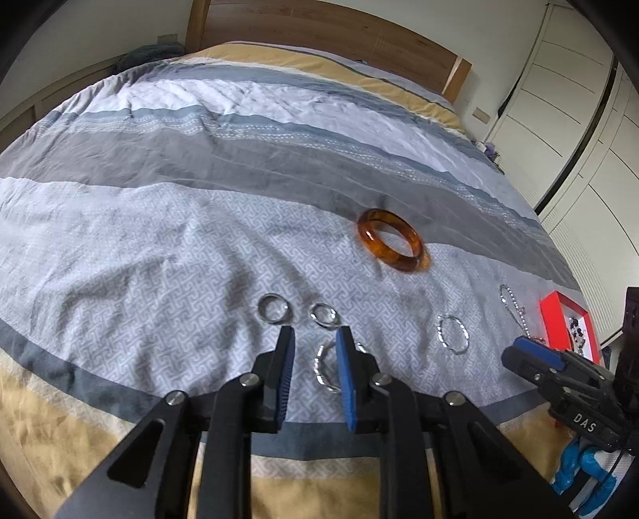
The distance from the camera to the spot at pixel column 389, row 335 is 0.172 m.
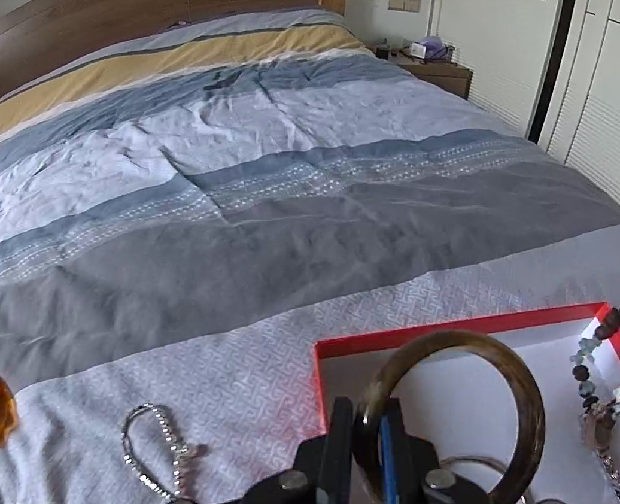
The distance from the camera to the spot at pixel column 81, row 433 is 0.185 m.
